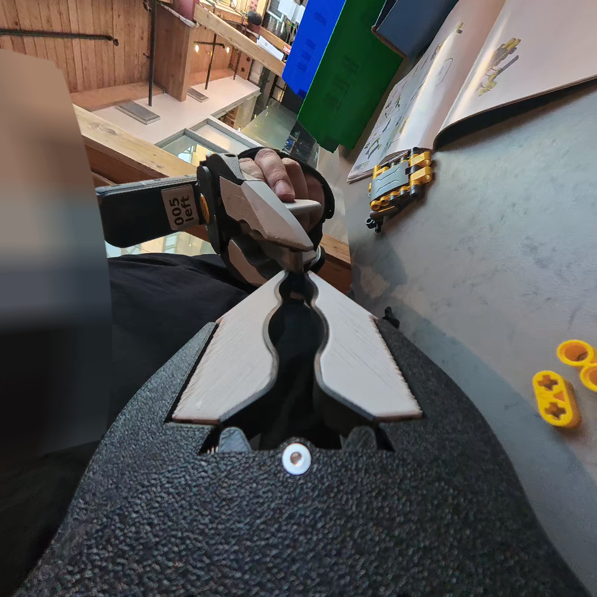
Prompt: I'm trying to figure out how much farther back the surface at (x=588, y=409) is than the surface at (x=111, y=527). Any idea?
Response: 2.7 cm.

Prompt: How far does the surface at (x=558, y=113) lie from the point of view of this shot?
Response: 11.1 cm.

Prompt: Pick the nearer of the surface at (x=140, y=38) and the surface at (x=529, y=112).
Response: The surface at (x=529, y=112).

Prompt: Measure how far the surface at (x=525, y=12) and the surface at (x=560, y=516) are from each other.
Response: 23.0 cm.

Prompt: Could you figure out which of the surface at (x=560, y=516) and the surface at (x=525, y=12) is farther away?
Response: The surface at (x=525, y=12).

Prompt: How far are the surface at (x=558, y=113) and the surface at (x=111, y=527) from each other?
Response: 20.2 cm.

